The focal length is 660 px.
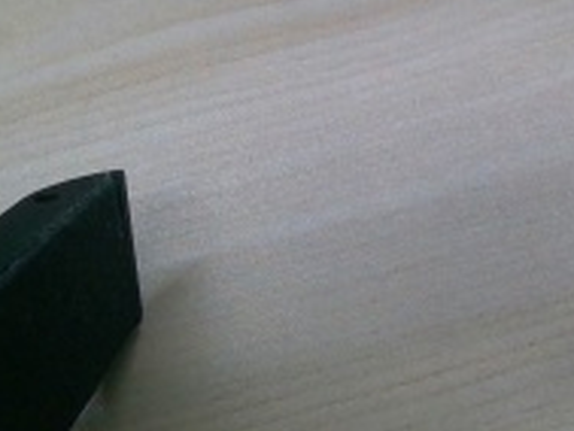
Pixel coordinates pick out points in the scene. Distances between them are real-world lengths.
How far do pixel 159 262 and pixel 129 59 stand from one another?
0.040 m

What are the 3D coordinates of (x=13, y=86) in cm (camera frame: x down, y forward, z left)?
(-2.3, 12.5, 4.8)

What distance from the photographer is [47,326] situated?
71mm

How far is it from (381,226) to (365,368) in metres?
0.022

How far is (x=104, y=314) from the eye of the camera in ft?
0.269

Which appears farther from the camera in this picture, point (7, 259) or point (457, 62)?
point (457, 62)

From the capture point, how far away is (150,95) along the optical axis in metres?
0.121

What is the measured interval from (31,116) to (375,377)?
0.245 ft

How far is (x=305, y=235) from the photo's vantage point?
106 millimetres

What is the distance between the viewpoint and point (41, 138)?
0.394ft

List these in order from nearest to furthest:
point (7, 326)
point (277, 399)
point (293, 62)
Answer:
1. point (7, 326)
2. point (277, 399)
3. point (293, 62)

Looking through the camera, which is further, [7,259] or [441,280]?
[441,280]

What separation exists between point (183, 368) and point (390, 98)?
55 mm

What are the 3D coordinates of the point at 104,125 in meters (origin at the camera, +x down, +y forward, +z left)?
(-0.016, 0.119, 0.031)

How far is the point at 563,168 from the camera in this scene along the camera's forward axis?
0.103m

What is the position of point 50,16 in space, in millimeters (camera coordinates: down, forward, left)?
(-38, 131, 44)

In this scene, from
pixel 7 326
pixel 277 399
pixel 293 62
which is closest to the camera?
pixel 7 326

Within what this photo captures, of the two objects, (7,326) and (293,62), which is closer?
(7,326)

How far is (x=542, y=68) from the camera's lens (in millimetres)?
111

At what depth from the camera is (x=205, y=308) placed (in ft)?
0.341

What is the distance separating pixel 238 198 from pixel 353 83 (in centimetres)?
2.9

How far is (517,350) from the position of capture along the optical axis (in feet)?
0.308

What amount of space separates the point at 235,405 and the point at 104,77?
63 millimetres
